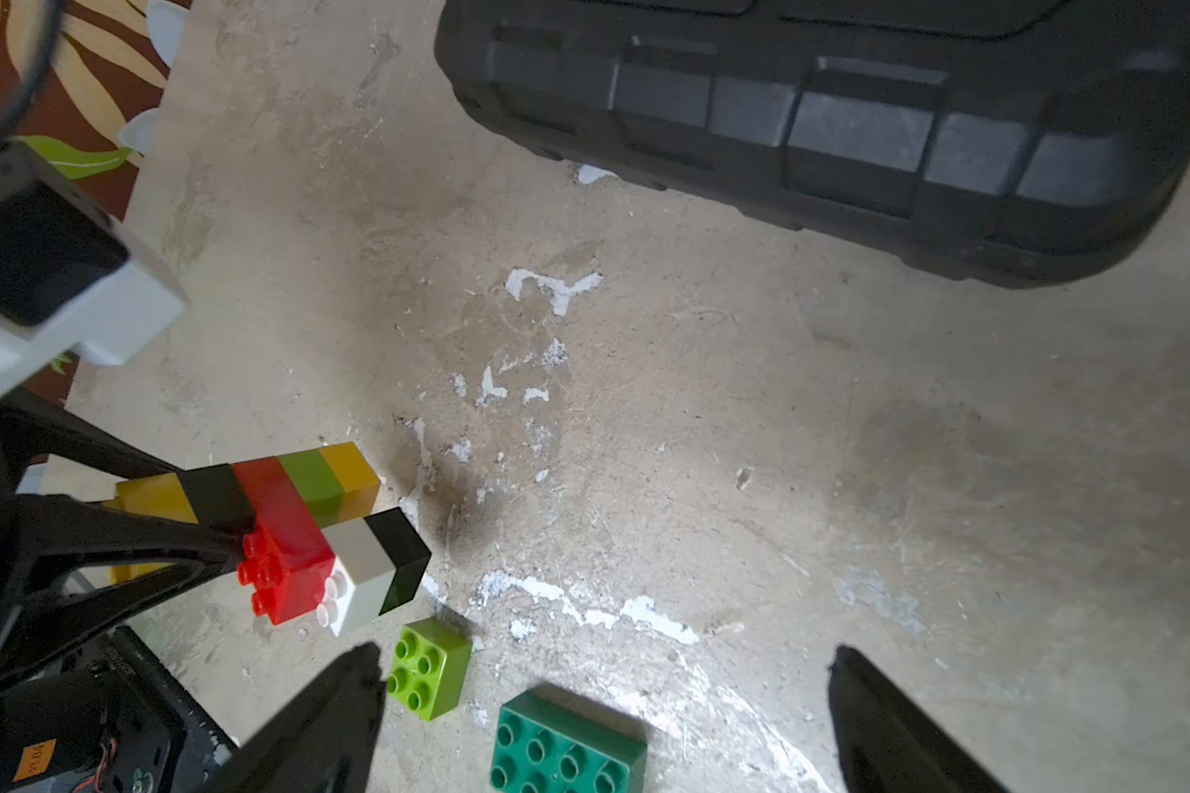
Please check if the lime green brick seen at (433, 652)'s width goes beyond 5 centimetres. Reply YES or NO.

NO.

